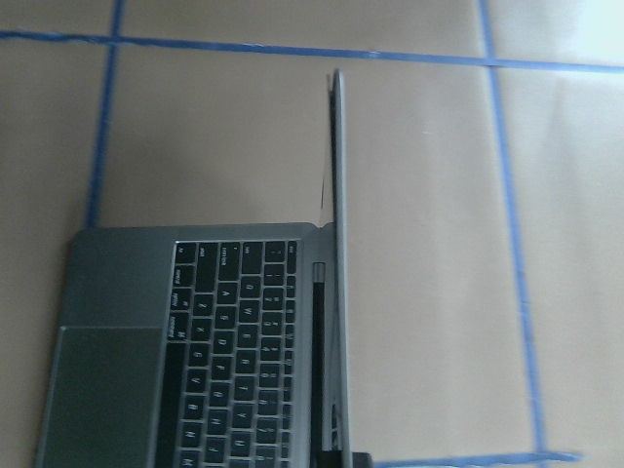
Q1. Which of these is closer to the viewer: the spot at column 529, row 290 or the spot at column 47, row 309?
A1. The nearer one is the spot at column 47, row 309.

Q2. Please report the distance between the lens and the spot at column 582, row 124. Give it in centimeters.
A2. Roughly 49.7cm.

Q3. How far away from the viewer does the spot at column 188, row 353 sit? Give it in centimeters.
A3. Roughly 34.5cm from the viewpoint.

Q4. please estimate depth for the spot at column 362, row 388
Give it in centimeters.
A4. Approximately 39.0cm.

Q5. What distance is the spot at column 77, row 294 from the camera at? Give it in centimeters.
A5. 36.8cm or so.

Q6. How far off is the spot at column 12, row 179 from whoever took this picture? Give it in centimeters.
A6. I'd say 39.9cm.

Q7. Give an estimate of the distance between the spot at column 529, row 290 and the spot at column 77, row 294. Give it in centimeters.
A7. 40.5cm or so.

